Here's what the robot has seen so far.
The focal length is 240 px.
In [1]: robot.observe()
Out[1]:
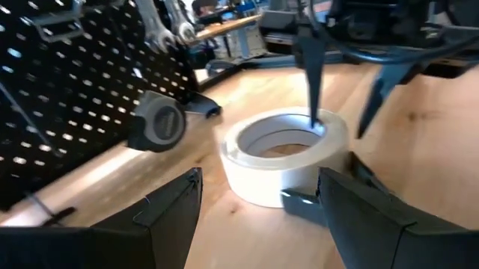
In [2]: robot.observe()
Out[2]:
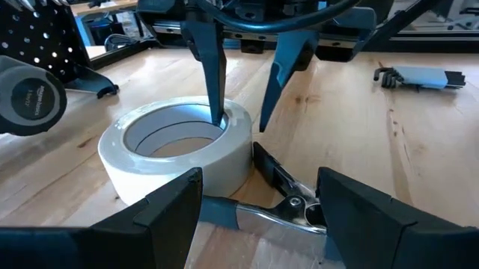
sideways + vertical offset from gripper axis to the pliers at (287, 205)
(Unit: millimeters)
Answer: 16 to the right and 28 down
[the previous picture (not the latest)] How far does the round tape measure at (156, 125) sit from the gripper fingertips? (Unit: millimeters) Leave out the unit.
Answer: 189
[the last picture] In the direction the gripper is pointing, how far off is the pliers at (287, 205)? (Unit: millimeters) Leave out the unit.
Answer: 18
